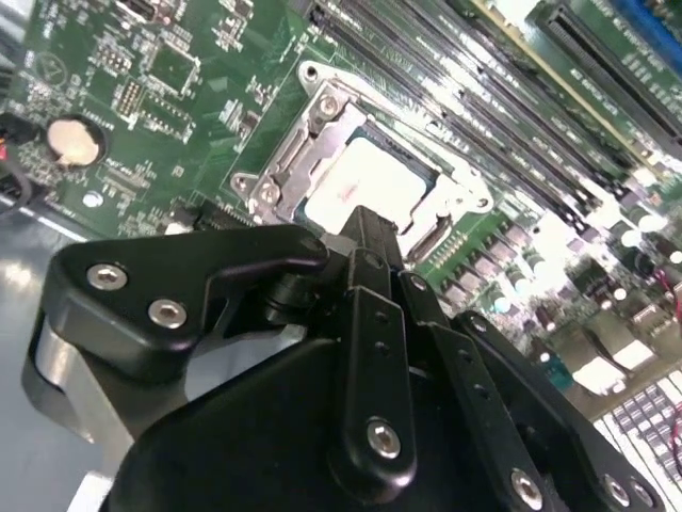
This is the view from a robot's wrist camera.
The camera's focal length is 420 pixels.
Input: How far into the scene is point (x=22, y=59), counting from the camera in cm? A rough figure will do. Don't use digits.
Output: sixteen centimetres
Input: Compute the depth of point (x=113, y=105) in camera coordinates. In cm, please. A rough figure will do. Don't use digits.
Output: seventeen centimetres
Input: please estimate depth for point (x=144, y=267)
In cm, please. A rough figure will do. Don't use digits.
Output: eight centimetres
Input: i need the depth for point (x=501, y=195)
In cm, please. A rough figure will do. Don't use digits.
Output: nineteen centimetres
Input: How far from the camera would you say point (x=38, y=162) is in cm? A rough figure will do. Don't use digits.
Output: nineteen centimetres
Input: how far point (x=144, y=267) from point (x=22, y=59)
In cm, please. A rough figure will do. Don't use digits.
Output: fifteen centimetres
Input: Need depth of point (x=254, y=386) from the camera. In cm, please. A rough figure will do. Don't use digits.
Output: seven centimetres
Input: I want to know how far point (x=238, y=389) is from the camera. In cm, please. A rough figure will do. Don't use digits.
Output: seven centimetres
